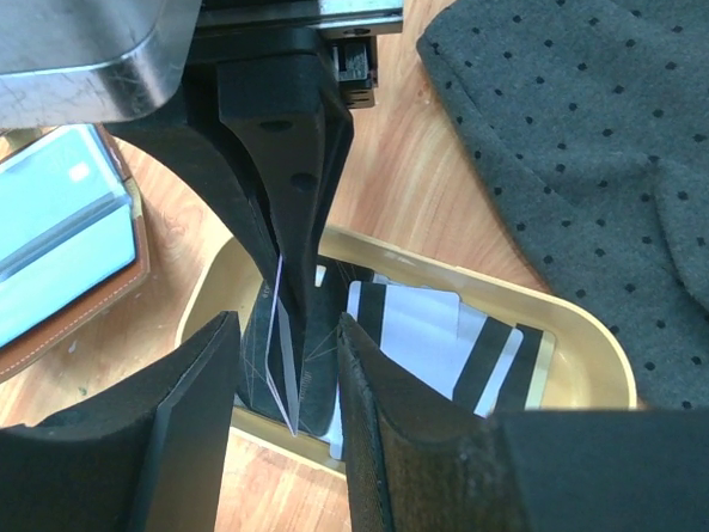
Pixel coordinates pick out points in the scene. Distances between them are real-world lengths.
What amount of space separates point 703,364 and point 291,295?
0.193 m

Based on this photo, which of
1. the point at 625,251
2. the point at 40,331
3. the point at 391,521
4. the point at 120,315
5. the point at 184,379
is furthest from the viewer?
the point at 120,315

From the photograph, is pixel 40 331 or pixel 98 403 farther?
pixel 40 331

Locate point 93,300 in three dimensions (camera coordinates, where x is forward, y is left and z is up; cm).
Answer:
(23.1, 12.3, -1.6)

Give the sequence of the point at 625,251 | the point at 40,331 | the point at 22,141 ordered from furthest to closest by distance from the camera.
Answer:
the point at 22,141
the point at 625,251
the point at 40,331

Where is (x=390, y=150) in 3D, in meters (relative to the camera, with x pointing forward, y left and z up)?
(0.293, -0.019, 0.065)

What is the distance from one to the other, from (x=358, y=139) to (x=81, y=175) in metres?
0.160

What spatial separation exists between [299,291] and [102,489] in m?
0.142

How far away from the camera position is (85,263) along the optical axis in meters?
0.249

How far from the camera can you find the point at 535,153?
0.272 metres

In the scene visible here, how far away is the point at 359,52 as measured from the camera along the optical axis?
147mm

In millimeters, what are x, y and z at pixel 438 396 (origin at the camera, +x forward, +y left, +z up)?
(91, -14, -22)

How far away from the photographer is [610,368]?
0.227 metres

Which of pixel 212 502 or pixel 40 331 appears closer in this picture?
pixel 212 502

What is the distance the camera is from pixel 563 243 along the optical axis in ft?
0.857

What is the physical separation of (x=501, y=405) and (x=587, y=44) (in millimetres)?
187

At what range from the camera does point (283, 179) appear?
0.460 feet

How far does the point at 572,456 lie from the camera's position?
3.4 centimetres

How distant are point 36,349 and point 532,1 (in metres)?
0.308

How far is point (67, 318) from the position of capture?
0.757 feet

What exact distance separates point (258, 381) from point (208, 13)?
0.187 m

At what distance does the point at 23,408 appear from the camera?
26.7 centimetres
